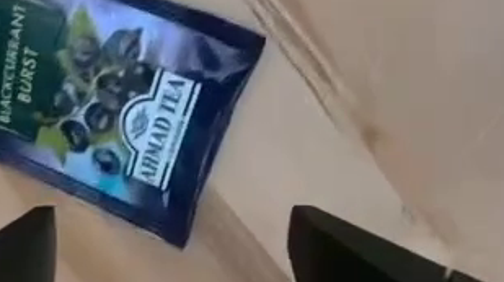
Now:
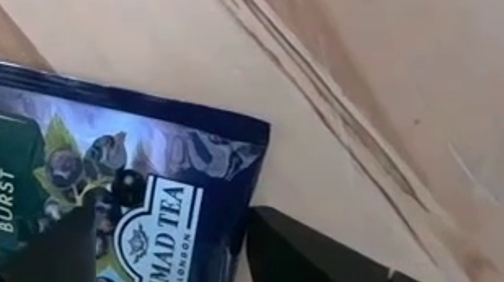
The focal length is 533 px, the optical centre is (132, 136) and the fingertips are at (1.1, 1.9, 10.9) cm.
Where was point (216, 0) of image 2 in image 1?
out of view
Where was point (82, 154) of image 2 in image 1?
[101, 42]
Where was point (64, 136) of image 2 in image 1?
[87, 24]
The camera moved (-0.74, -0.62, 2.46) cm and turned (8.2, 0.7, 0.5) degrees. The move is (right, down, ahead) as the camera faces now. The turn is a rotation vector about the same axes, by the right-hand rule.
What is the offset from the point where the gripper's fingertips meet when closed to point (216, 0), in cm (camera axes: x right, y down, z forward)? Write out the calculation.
In image 1: out of view, so can't triangulate
Estimated depth ≈ 9.2 cm
Right of the camera = (x − centre x) × depth / focal length = (216 − 132) × 9.2 / 533 = 1.4 cm
Down from the camera = (y − centre y) × depth / focal length = (0 − 136) × 9.2 / 533 = -2.3 cm
From the fingertips = (right, down, depth) − fingertips = (1.4, -2.3, 9.2) − (1.1, 1.9, 10.9) = (0.3, -4.2, -1.7) cm
Between the fingers? no
